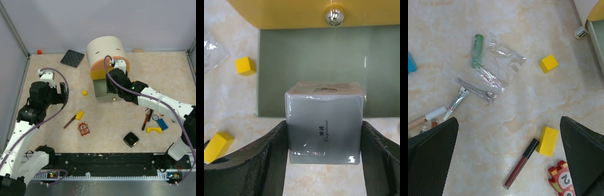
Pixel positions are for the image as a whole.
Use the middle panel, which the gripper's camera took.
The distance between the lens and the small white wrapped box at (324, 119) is 13 cm.
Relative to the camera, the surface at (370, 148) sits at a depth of 10 cm.
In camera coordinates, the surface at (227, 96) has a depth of 37 cm.
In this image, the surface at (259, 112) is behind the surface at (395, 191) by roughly 19 cm.
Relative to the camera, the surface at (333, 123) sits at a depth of 12 cm.
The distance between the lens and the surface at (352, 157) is 13 cm.
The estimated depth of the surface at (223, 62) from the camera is 37 cm.
